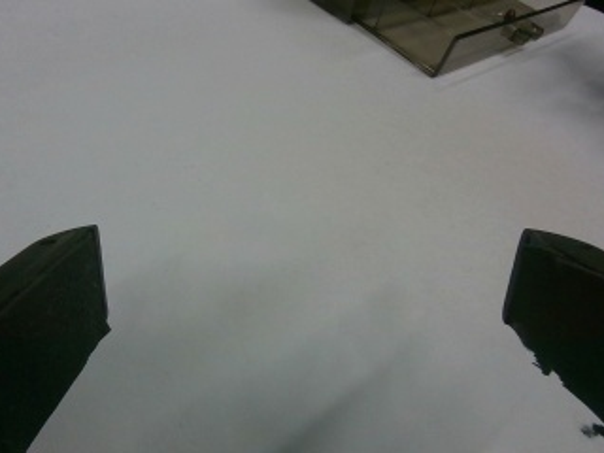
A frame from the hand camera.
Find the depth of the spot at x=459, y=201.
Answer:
Approx. 0.22 metres.
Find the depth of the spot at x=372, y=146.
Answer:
Approx. 0.23 metres.
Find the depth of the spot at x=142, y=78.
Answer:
Approx. 0.23 metres.
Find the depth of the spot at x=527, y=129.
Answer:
Approx. 0.28 metres.
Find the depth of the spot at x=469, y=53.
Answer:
Approx. 0.31 metres.
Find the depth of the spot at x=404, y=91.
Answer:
Approx. 0.28 metres.
